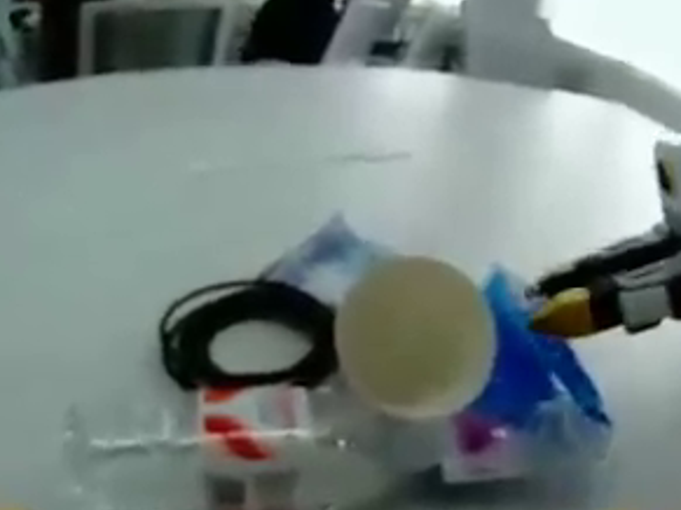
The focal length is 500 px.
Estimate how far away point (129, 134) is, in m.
0.610
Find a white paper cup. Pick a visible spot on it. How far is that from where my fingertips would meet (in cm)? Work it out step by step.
Where the fingertips would meet: pixel (299, 505), depth ~ 12.4 cm
White paper cup: pixel (417, 338), depth ~ 20.7 cm
Ahead = object depth - fingertip depth = 20.7 - 12.4 = 8.3 cm
Right of the fingertips ~ 4.9 cm
Down from the fingertips ~ -4.0 cm
Straight-line distance = sqrt(ahead**2 + right**2 + down**2) = sqrt(8.3**2 + 4.9**2 + (-4.0)**2) = 10.4 cm
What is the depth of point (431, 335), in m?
0.208
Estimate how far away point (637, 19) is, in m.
1.798
